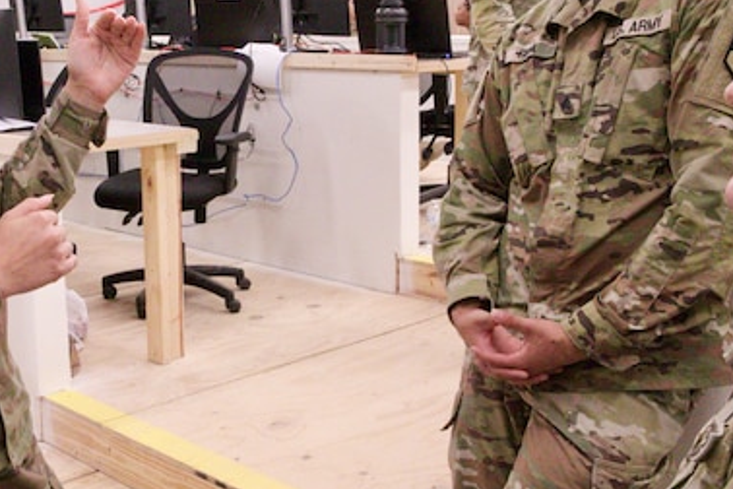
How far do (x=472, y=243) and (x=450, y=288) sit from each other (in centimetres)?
9

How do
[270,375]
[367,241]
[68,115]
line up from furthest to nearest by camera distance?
[367,241] > [270,375] > [68,115]

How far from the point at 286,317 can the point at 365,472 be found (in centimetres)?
143

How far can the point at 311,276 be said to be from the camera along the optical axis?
187 inches

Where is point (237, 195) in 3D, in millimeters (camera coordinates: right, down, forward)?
(-596, -228, 4966)

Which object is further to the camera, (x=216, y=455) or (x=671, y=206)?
(x=216, y=455)

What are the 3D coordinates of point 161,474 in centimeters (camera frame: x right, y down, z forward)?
(-52, 58, 272)

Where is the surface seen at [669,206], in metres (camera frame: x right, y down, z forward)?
(0.42, -0.05, 1.61)

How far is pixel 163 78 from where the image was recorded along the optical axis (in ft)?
14.5

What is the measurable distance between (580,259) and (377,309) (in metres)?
2.58

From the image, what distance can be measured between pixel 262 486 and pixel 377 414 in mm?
764

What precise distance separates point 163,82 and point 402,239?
117 centimetres

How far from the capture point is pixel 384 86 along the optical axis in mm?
4300

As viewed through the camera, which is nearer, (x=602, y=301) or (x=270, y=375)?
(x=602, y=301)

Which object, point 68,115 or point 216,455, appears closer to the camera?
point 68,115

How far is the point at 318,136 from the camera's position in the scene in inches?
180

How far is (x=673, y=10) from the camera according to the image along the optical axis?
1.64 metres

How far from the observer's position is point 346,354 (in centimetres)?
377

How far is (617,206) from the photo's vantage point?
1684mm

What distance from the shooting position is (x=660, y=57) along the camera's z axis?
1.64m

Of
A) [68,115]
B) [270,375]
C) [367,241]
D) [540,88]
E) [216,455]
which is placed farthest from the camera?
[367,241]

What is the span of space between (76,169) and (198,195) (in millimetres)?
2738

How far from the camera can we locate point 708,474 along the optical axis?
92cm
